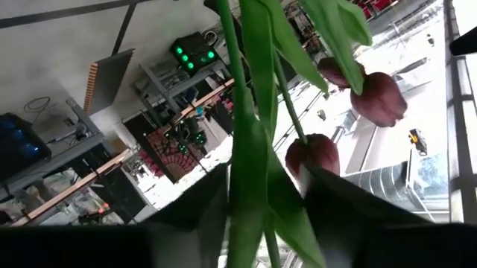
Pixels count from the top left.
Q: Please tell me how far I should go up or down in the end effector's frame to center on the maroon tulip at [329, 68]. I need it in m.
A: up by 0.04m
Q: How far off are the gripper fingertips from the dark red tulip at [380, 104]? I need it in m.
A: 0.12m
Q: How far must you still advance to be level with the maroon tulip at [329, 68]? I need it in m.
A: 0.09m
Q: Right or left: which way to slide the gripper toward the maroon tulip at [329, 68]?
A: right
